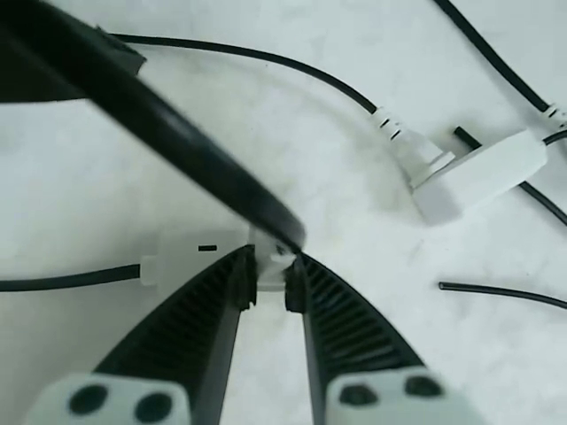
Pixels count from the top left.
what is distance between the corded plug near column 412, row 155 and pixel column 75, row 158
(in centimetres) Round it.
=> Somewhere around 15 centimetres.
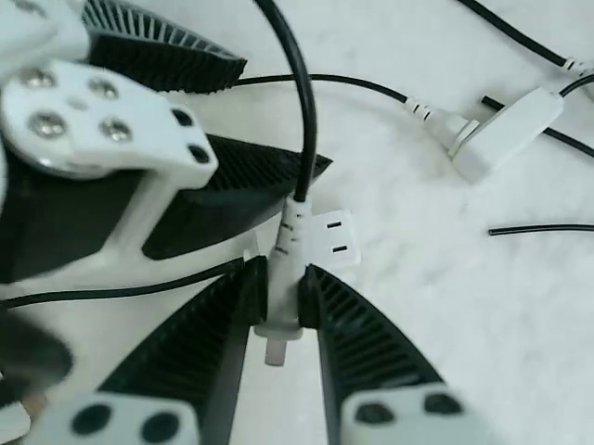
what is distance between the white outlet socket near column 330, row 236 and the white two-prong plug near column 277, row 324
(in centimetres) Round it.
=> Somewhere around 10 centimetres.
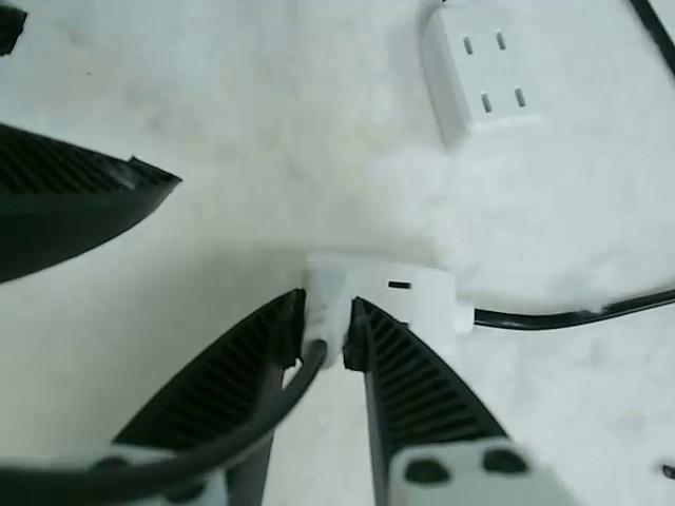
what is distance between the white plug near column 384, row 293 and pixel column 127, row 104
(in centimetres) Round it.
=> Somewhere around 9 centimetres.
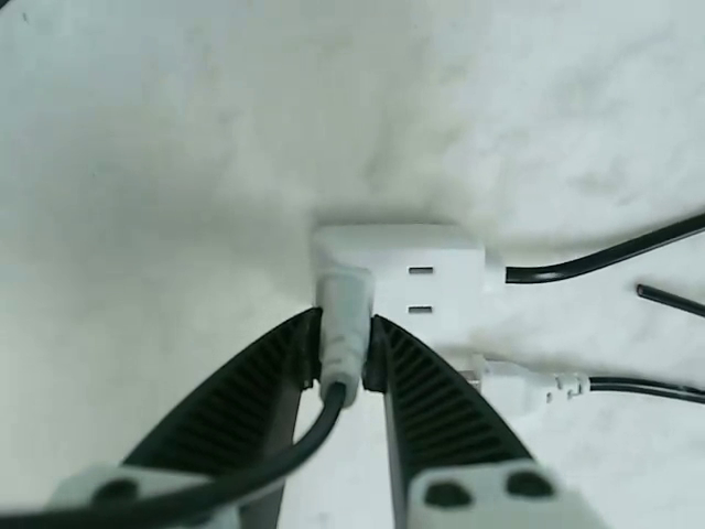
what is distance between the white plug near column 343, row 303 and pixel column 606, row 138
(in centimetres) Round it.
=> Somewhere around 9 centimetres.
